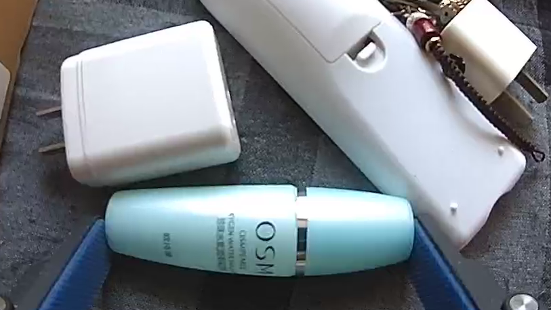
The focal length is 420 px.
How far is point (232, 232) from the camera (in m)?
0.105
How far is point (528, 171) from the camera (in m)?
0.126
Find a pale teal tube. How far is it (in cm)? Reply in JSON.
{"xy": [241, 230], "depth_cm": 10.5}
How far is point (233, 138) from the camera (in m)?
0.116
